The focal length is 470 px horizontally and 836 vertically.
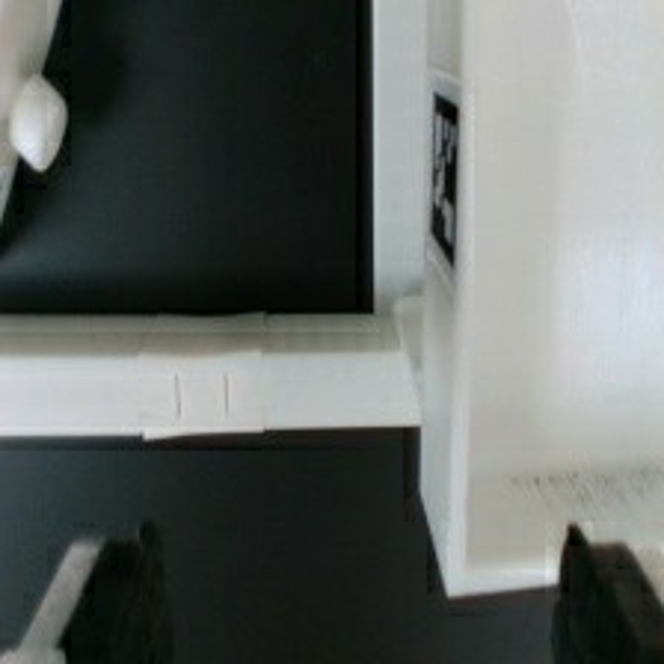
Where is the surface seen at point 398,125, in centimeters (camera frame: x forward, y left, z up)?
(21.3, -2.8, 5.1)

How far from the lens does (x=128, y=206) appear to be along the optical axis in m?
0.21

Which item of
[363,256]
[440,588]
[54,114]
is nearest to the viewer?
[54,114]

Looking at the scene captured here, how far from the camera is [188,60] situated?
0.664 feet

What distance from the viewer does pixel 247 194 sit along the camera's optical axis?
0.21 m

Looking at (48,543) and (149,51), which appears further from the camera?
(48,543)

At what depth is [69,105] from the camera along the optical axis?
0.20 meters

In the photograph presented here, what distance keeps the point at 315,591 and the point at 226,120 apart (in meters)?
0.15

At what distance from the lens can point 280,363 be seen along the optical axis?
20.0cm

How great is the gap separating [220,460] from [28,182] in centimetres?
11.2

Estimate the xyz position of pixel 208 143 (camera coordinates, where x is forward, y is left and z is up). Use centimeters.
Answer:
(21.0, 5.7, 4.6)

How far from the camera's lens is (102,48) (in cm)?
19.9

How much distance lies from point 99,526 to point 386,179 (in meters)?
0.18

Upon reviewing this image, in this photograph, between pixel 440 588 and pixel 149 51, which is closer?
pixel 149 51

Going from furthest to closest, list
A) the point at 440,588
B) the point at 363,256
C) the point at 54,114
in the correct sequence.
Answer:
the point at 440,588, the point at 363,256, the point at 54,114

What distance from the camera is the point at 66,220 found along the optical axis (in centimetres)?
21.2

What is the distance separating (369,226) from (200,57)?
86mm

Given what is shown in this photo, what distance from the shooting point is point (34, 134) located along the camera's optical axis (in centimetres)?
17.7

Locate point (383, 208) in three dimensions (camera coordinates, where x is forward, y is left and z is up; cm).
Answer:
(22.0, -2.2, 3.1)

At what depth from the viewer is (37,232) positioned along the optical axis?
21.2cm

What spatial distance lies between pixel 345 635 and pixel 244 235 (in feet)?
0.46

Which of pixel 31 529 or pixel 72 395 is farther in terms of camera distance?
pixel 31 529

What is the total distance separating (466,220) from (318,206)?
0.12m
